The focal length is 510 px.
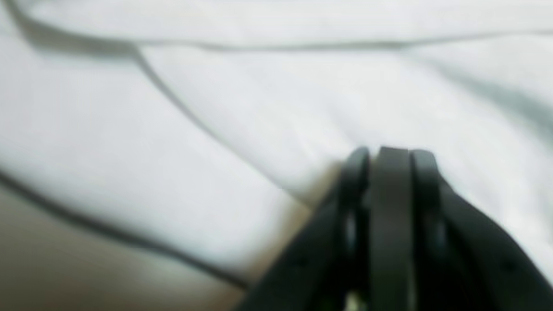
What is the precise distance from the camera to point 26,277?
0.119 m

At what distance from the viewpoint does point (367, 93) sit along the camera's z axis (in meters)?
0.121

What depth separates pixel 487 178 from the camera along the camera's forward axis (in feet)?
0.378

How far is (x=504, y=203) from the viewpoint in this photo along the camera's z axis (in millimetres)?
114

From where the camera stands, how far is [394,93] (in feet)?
0.394

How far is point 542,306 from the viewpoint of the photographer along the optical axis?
0.210 feet

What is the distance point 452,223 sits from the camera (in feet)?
0.284

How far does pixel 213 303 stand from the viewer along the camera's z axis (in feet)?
0.361

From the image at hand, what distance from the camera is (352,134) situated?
0.390ft
